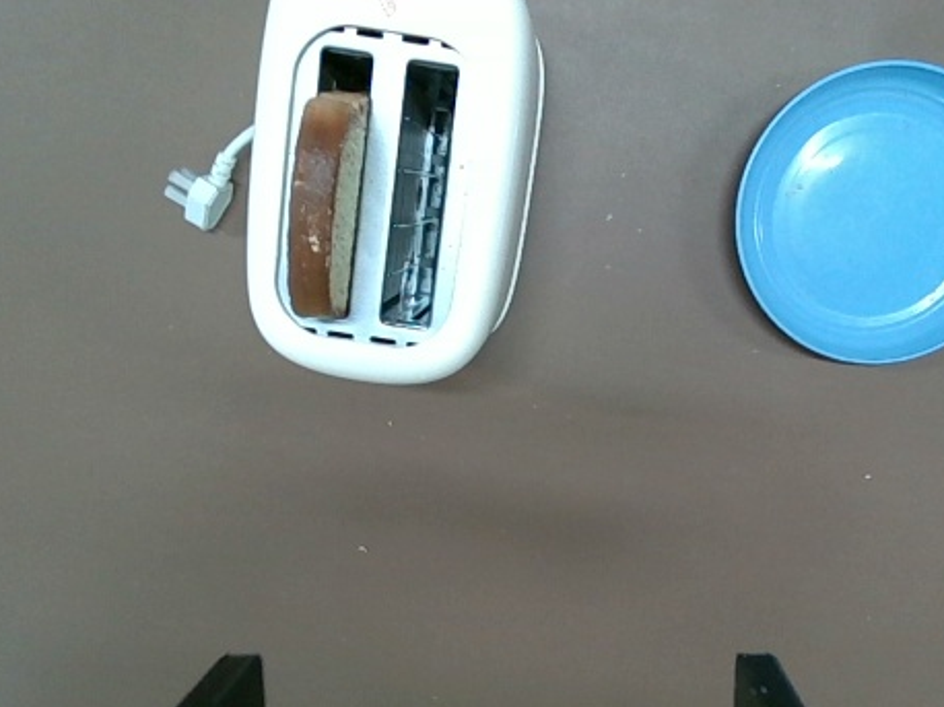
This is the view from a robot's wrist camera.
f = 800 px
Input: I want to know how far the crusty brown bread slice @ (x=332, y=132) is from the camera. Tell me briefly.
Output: The camera is 0.339 m from the crusty brown bread slice @ (x=332, y=132).
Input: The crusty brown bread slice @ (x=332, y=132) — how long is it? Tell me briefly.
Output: 0.098 m, roughly.
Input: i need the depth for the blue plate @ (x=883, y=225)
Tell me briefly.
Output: I'd estimate 0.544 m.
